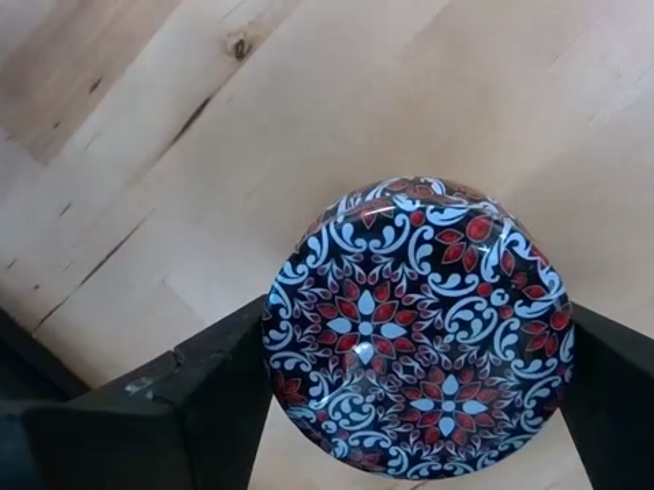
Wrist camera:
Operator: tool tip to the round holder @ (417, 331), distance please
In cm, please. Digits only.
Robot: 2.7
